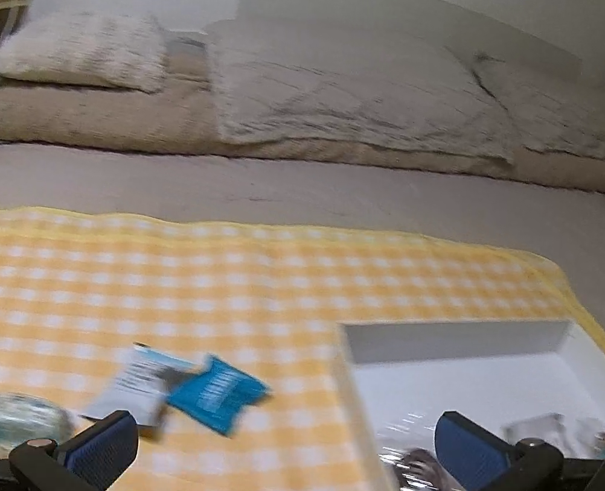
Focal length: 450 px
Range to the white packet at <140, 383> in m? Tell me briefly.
About 0.345 m.

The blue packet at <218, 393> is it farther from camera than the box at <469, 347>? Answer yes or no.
No.

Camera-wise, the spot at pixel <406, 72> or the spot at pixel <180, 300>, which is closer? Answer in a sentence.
Pretty sure it's the spot at pixel <180, 300>.

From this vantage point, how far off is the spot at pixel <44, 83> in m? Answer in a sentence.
It's about 0.765 m away.

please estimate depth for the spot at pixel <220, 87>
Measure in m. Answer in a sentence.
I'd estimate 0.881 m.

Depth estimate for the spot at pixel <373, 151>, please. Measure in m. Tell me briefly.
Around 0.938 m.

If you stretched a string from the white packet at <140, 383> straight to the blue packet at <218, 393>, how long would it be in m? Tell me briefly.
Around 0.068 m, point to point.

